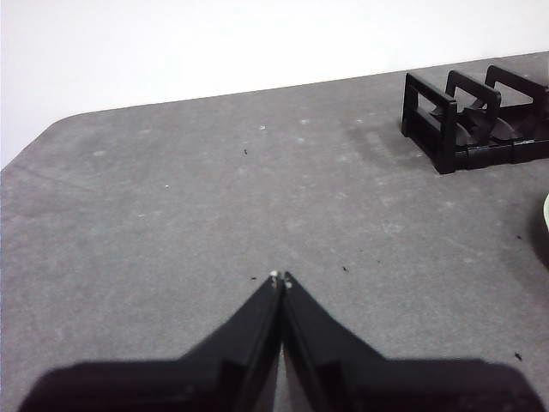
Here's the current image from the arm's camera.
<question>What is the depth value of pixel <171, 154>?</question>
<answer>21.3in.</answer>
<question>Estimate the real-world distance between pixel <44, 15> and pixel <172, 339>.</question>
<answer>25.6in.</answer>
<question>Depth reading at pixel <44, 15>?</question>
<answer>25.8in.</answer>
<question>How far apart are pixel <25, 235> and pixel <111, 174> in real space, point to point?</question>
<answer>5.2in.</answer>
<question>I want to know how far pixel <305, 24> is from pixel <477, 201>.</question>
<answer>19.4in.</answer>
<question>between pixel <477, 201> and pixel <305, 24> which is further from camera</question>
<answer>Pixel <305, 24>.</answer>
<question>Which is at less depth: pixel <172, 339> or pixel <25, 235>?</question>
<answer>Pixel <172, 339>.</answer>
